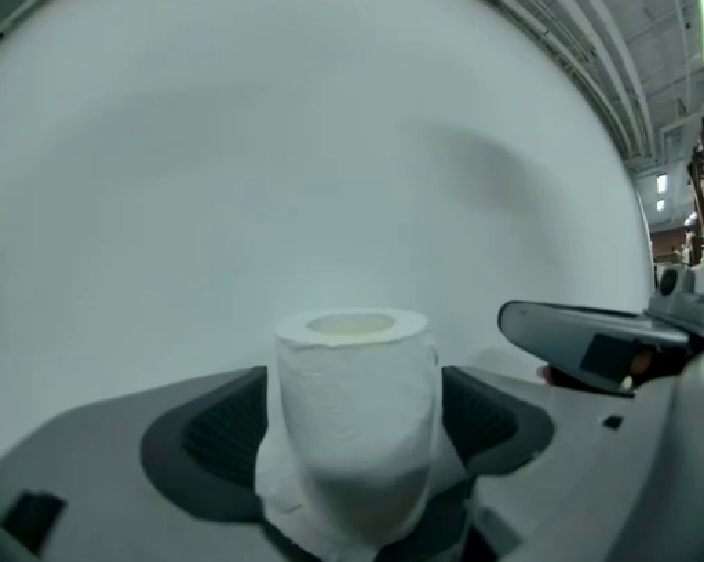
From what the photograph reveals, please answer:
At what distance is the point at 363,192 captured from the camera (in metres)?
0.144

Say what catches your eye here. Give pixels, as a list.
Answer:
- roll [354, 389]

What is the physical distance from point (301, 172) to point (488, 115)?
0.879 ft

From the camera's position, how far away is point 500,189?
0.187m

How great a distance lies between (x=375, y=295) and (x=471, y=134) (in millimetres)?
216

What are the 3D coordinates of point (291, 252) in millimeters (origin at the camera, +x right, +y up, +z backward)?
(-39, 18, -130)

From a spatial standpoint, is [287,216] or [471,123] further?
[471,123]

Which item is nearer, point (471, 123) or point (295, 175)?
point (295, 175)

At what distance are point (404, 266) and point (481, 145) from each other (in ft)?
0.604

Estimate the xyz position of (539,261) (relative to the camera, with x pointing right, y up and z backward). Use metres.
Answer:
(0.227, 0.021, -0.198)

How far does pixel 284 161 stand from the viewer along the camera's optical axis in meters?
0.131

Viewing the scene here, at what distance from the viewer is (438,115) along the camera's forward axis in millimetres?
171

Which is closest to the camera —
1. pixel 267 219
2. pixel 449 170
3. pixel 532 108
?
pixel 267 219

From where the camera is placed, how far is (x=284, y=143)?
0.132m

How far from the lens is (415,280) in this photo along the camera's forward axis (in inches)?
5.99

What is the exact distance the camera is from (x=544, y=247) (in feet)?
0.664

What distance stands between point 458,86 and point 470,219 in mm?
200

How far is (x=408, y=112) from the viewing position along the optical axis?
160 mm
